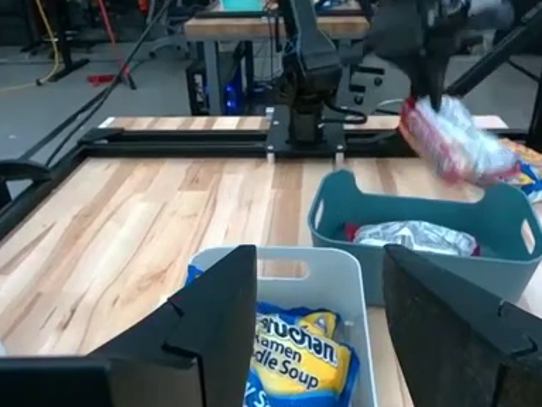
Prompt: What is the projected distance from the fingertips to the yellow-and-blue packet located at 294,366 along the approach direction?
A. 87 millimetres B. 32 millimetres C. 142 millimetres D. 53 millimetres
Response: C

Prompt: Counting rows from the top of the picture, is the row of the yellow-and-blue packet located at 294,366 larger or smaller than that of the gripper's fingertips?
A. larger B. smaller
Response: A

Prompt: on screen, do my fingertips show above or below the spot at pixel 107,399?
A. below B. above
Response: B

